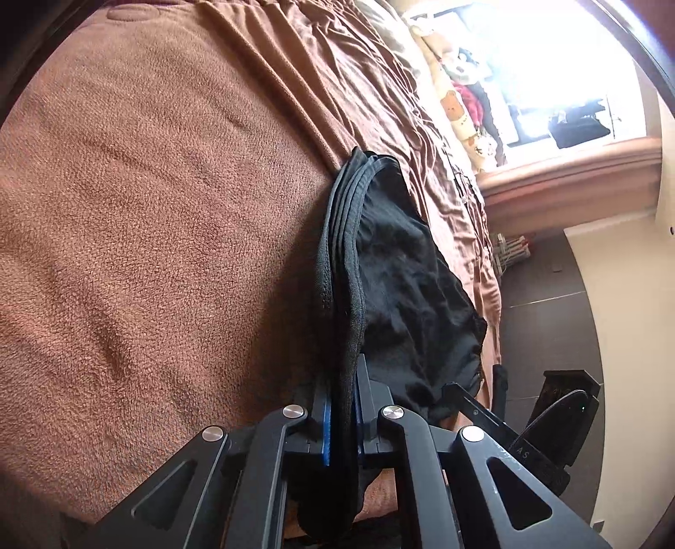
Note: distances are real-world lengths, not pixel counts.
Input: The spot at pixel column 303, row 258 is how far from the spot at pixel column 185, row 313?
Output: 7.9 centimeters
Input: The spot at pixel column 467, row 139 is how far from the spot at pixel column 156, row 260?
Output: 179.6 centimeters
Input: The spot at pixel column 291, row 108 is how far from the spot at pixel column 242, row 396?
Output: 19.7 centimeters
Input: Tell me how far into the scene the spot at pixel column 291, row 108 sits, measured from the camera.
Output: 16.2 centimeters
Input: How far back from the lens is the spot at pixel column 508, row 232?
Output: 163.6 centimeters
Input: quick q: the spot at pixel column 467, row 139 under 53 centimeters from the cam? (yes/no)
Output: no
